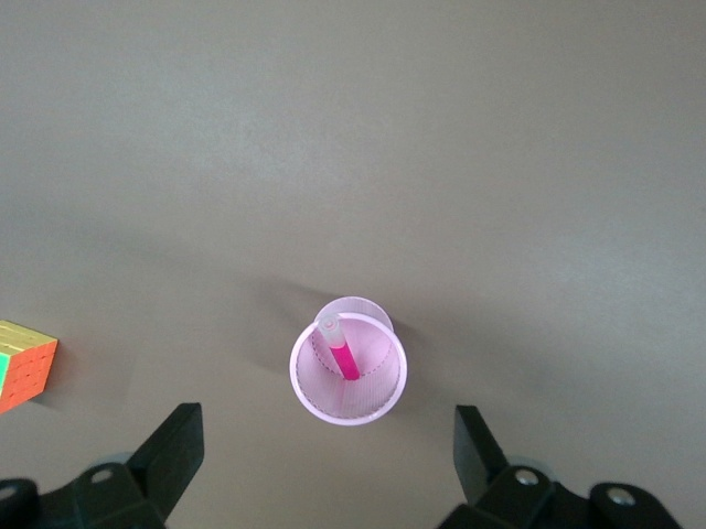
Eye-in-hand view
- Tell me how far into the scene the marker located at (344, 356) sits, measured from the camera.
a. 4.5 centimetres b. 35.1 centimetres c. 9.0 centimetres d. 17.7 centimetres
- b
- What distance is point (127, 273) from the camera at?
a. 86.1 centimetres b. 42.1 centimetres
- b
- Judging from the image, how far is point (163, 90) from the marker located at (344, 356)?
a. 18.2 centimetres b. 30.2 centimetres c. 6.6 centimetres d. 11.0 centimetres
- b
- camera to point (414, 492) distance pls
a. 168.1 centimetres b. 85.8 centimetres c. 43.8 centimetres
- c
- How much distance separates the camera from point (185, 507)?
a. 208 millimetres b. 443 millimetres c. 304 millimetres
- b
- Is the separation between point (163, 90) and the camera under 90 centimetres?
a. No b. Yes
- b
